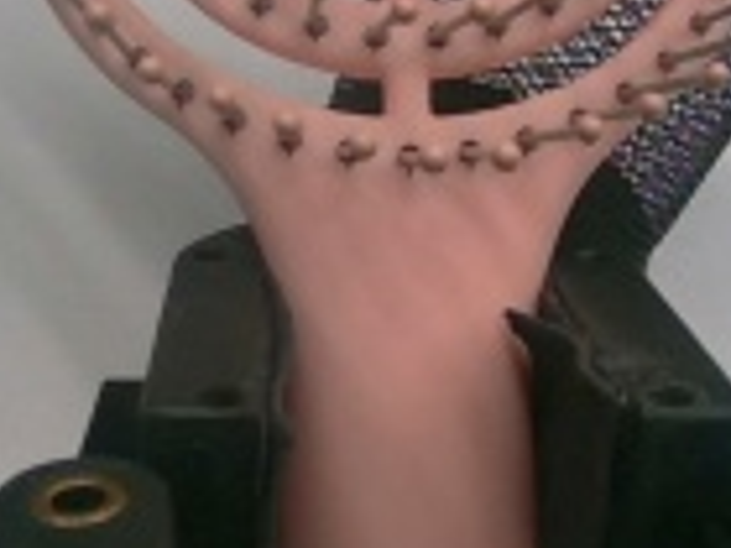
Could you estimate how far pixel (216, 514) is from the camera?
(A) 60 centimetres (B) 30 centimetres (C) 15 centimetres (D) 7 centimetres
=> D
Pixel (477, 284) vs pixel (60, 70): is the first one nearer the camera?
(A) Yes (B) No
=> A
How far from the camera would you say pixel (415, 446) is?
(A) 6 centimetres (B) 9 centimetres
=> B
From where this photo was taken, how far away is pixel (373, 352)?
(A) 9 centimetres (B) 14 centimetres
=> A
What distance separates pixel (691, 44) from the camera?
(A) 9 centimetres (B) 3 centimetres (C) 5 centimetres (D) 1 centimetre
=> A
What's the camera depth reading for pixel (550, 451)?
(A) 9 centimetres (B) 15 centimetres
=> A
